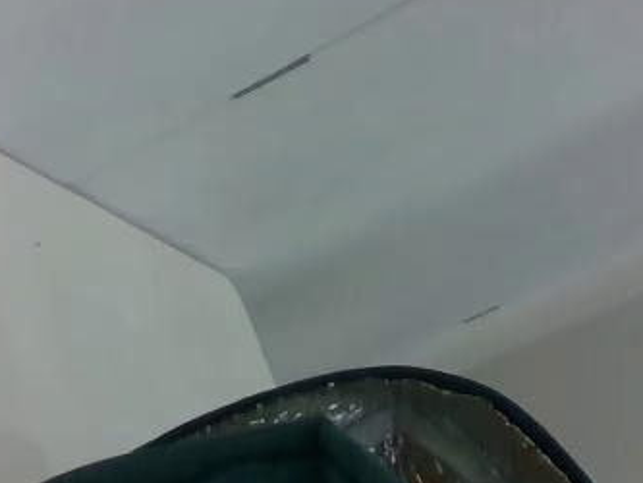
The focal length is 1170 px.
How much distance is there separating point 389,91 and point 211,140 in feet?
0.331

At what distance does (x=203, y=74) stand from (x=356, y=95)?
11.3cm

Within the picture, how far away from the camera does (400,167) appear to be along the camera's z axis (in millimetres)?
754

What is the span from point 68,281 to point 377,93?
7.85 inches

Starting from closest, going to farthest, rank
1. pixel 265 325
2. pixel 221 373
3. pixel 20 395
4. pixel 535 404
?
pixel 20 395, pixel 221 373, pixel 265 325, pixel 535 404

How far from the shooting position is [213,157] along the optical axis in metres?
0.632

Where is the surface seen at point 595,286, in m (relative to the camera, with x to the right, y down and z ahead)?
(0.301, 0.051, 1.322)

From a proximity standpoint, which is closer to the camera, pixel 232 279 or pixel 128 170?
pixel 128 170

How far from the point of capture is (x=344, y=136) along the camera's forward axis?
674 millimetres

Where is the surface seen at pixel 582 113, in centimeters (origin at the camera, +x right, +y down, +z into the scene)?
(16.8, -8.3, 78.9)

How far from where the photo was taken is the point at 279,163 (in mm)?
673

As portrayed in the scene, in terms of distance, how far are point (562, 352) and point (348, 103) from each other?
0.915 metres

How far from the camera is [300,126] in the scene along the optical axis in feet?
2.092

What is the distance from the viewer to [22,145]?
1.773ft

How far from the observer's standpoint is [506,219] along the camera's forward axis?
0.945 meters

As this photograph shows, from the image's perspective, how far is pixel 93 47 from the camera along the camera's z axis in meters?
0.488

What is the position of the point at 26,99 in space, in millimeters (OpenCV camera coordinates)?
(-127, -61, 506)

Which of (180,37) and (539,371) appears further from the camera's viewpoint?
(539,371)

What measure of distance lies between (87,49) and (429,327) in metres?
0.751

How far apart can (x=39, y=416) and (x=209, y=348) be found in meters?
0.266

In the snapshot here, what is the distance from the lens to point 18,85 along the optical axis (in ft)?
1.620

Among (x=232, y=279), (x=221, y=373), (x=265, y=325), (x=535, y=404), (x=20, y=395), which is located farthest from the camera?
(x=535, y=404)

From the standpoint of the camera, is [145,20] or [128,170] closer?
[145,20]
